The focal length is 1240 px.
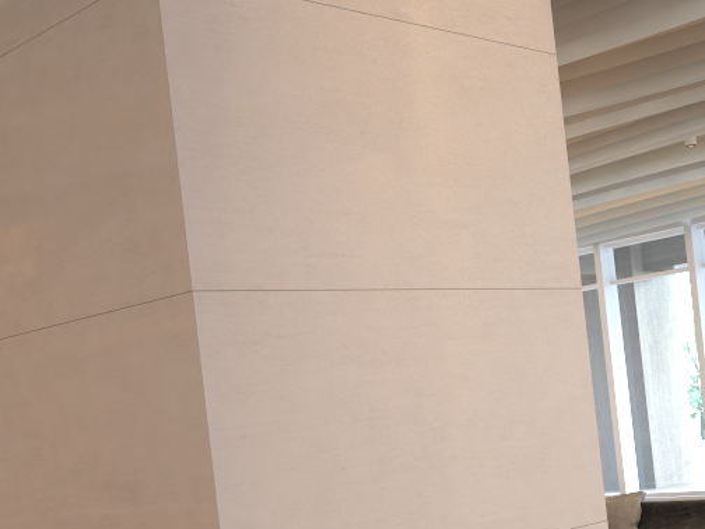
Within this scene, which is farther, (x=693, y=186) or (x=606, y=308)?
(x=606, y=308)

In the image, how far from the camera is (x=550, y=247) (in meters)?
3.23

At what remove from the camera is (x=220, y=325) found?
248cm

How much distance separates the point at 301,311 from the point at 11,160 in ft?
2.65

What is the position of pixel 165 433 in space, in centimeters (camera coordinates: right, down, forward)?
(-38, 34, 252)

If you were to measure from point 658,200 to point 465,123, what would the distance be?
11.7 m

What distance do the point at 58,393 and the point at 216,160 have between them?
689 millimetres

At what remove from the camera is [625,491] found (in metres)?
15.5

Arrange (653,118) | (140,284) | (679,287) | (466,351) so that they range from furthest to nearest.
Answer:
(679,287) > (653,118) > (466,351) > (140,284)

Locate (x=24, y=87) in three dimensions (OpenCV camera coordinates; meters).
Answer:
(-0.72, -0.38, 2.91)

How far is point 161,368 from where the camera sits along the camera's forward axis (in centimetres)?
253

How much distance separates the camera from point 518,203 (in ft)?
10.4

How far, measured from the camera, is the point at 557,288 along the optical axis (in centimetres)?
323

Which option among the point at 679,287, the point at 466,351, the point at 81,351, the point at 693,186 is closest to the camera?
the point at 81,351

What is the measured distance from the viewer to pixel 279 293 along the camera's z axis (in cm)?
260

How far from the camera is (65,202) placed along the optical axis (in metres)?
2.79

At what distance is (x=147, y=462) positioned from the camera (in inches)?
101

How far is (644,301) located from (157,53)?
13.8 meters

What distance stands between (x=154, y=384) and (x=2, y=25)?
959 millimetres

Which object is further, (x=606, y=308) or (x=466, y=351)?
(x=606, y=308)

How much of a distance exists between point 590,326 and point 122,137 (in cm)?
1414

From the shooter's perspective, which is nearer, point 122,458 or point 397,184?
point 122,458

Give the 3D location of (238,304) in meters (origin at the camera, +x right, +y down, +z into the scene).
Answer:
(-0.23, 0.08, 2.52)
